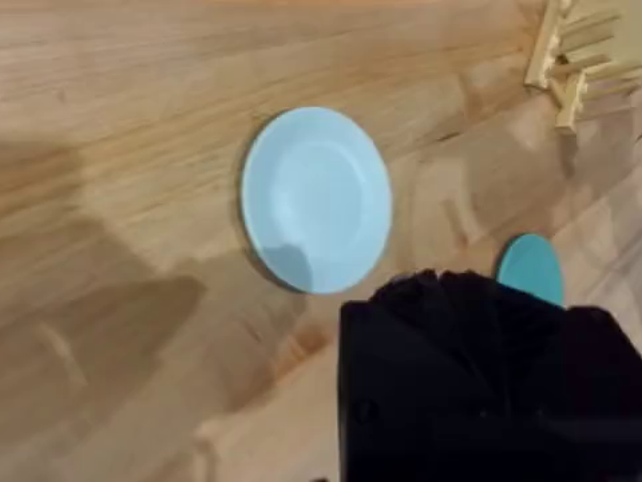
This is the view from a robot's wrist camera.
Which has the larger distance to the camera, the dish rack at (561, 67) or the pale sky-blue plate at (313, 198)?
The dish rack.

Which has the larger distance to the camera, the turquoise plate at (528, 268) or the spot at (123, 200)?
The turquoise plate at (528, 268).

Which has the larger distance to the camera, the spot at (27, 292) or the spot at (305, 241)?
The spot at (305, 241).

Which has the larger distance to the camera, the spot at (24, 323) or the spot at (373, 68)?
The spot at (373, 68).

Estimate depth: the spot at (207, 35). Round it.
0.27 metres.

